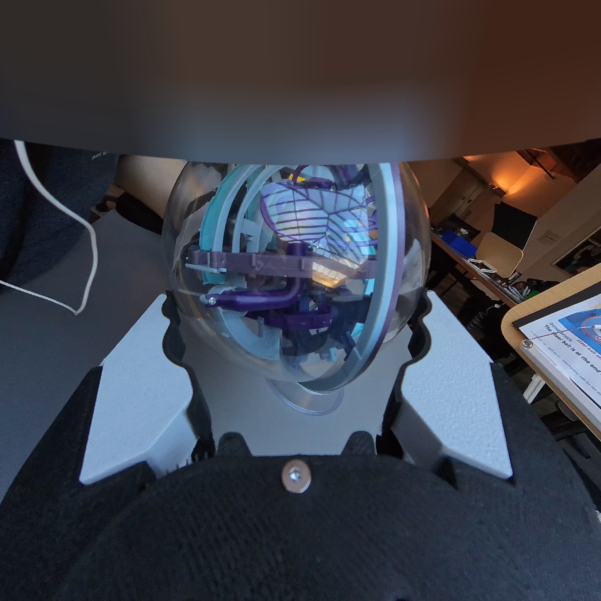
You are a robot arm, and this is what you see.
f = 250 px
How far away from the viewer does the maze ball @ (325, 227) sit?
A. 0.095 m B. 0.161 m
A
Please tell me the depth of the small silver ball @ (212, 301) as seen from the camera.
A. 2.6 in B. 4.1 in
B
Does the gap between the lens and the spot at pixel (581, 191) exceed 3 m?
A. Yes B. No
A
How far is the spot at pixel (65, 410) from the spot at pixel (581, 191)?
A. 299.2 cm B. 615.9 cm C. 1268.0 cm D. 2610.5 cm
B
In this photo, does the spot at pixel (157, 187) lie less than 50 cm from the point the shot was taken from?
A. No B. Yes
B
